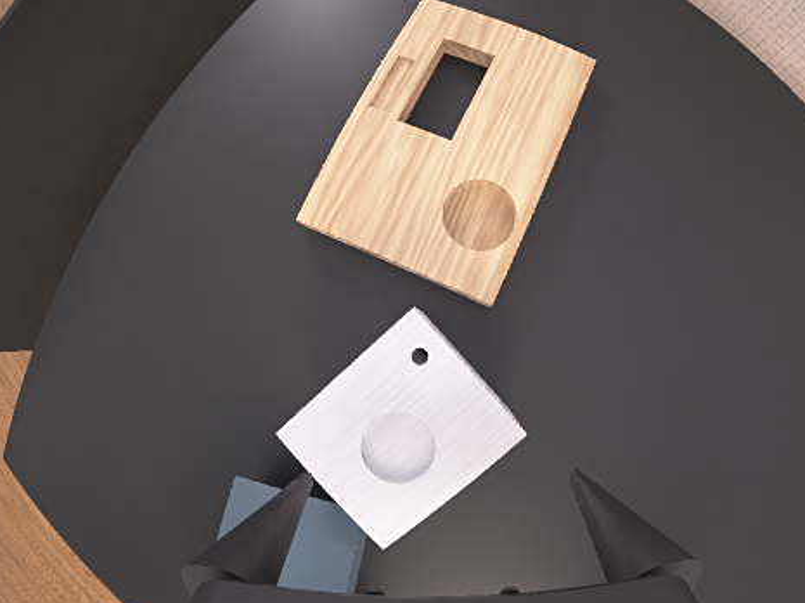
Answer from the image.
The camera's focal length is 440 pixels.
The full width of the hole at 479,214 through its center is 4.6 centimeters.
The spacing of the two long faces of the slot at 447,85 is 3.9 centimeters.
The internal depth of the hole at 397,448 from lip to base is 0.4 centimeters.
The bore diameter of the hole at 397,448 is 3.7 centimeters.
